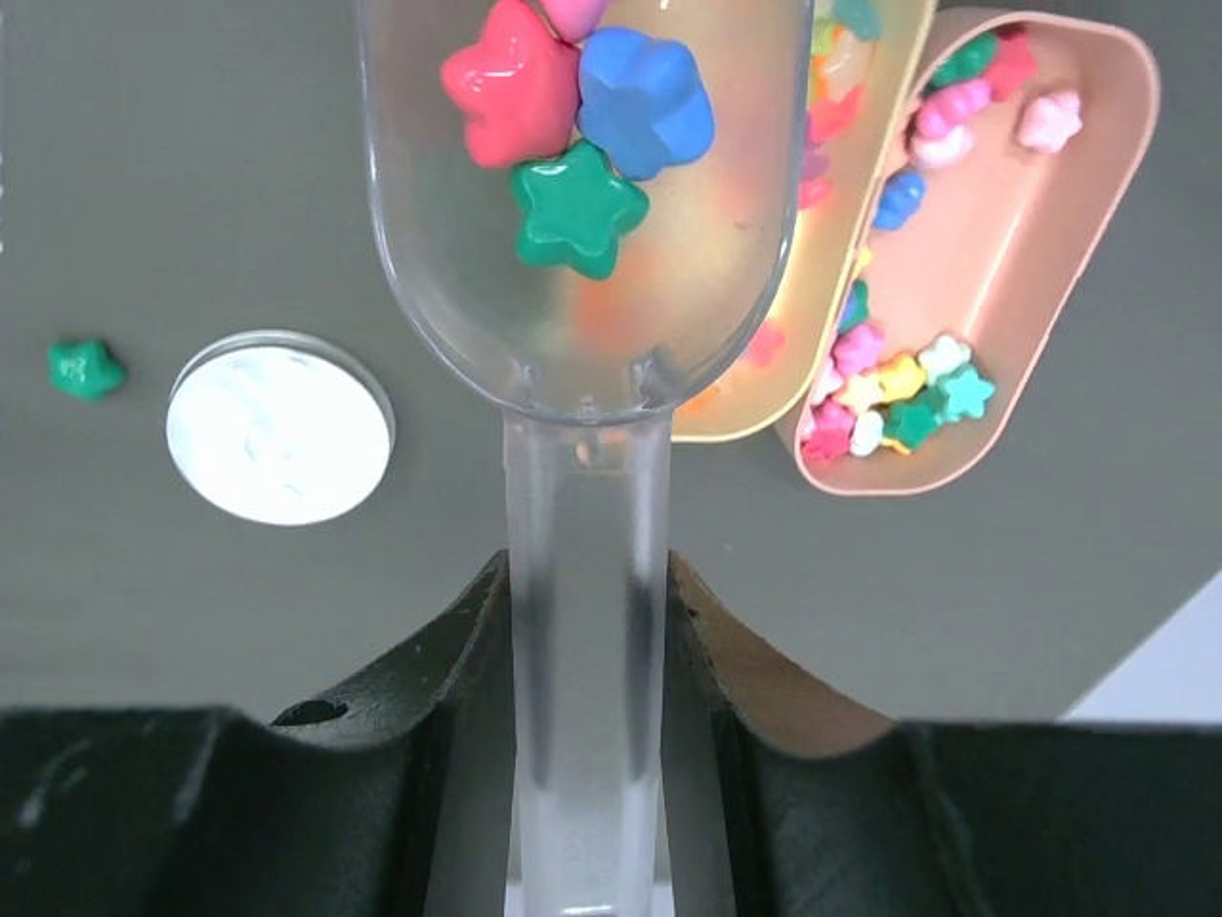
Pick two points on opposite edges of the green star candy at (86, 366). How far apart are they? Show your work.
True span ≈ 2.2 cm
Edge pixels: (86, 341), (86, 400)
Span in the image = 400 - 341 = 59 px
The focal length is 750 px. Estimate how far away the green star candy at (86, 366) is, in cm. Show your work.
Depth = focal length * true span / span in the image = 750 * 2.2 / 59 = 28.0 cm
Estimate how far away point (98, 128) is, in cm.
23.5
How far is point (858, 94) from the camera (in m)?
0.26
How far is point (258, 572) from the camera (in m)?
0.35
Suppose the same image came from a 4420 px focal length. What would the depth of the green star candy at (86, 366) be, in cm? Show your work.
Depth = focal length * true span / span in the image = 4420 * 2.2 / 59 = 164.8 cm
